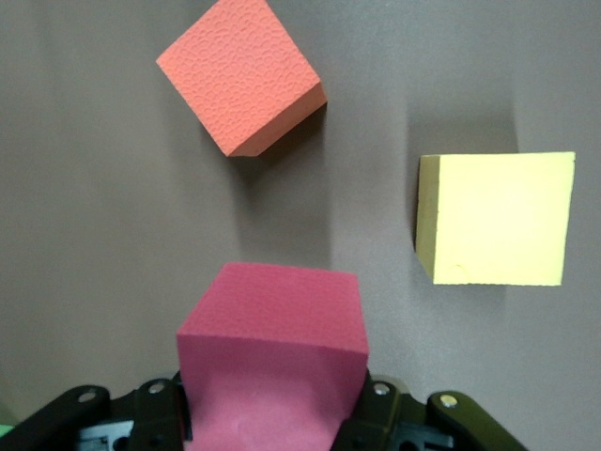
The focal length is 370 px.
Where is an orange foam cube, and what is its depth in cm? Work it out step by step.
Pixel: (240, 75)
Edge pixels: (194, 110), (291, 39)
Apparent span = √((291 - 194)² + (110 - 39)²) = 120 px
Physical span ≈ 5.9 cm
Distance from the camera = focal length · physical span / apparent span = 370 · 5.9 / 120 = 18.2 cm
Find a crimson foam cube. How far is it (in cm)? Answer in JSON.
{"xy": [272, 356], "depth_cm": 10.8}
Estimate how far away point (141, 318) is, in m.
0.277
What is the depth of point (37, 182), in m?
0.268
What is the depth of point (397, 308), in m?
0.249
